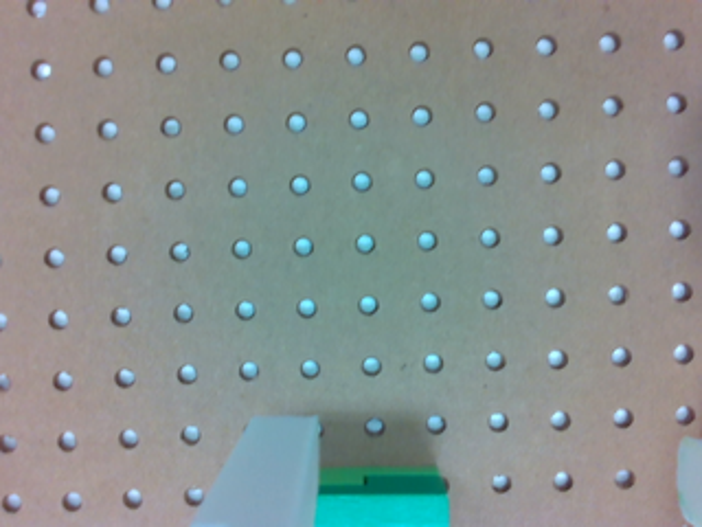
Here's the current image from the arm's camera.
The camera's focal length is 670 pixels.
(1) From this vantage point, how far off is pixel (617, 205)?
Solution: 26 cm
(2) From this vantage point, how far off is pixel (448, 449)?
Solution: 27 cm
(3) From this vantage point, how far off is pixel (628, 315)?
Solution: 27 cm
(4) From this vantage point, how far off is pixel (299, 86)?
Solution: 26 cm
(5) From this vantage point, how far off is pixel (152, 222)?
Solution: 27 cm
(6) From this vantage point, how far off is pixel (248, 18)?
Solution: 26 cm
